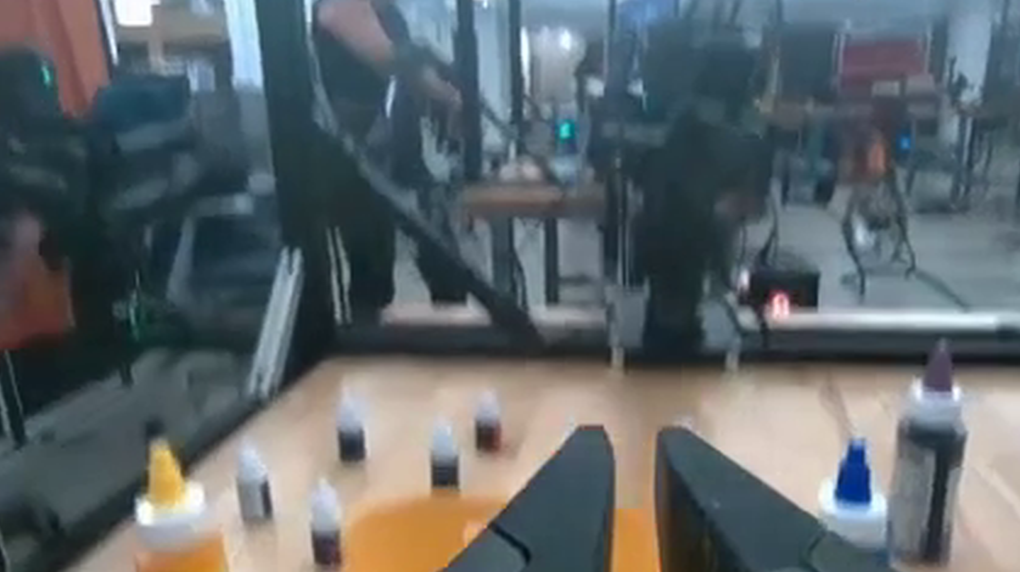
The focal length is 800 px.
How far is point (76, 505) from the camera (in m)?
0.500
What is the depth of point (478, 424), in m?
0.588
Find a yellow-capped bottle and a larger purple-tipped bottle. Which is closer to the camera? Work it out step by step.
Yellow-capped bottle: at (183, 561), depth ≈ 32.0 cm
Larger purple-tipped bottle: at (931, 439), depth ≈ 41.6 cm
Compare the depths: 32.0 < 41.6
Closer to the camera: yellow-capped bottle
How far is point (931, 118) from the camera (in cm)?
391.3
